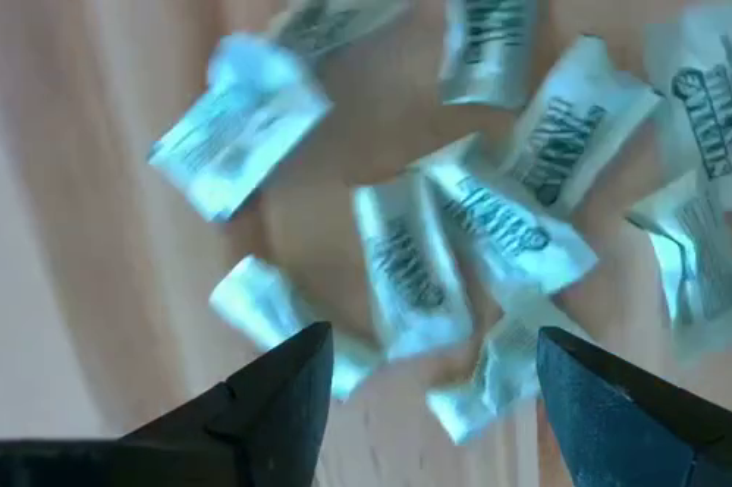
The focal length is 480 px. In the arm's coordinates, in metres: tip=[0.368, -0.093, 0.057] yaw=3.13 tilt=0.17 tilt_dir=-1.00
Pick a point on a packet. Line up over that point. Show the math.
Packet: pixel (710, 52)
Spot straight below the gripper: (445, 292)
Error right in the image ≈ 0.076 m
Error up in the image ≈ 0.075 m
Image right, in the arm's axes = (cos(yaw), sin(yaw)) = (cos(3.13), sin(3.13)) = (-1.000, 0.012)
Image up, in the arm's axes = (-sin(yaw), cos(yaw)) = (-0.012, -1.000)
Move = error right · image right + error up · image up = 0.076 · (-1.000, 0.012) + 0.075 · (-0.012, -1.000) = (-0.077, -0.074) m
Goal = tip + move = (0.368, -0.093) + (-0.077, -0.074) = (0.291, -0.167) m
Length of the move = √((-0.077)² + (-0.074)²) = 0.107 m
Lined up before the move (within 0.02 m)? 0.107 ≥ 0.02, so no
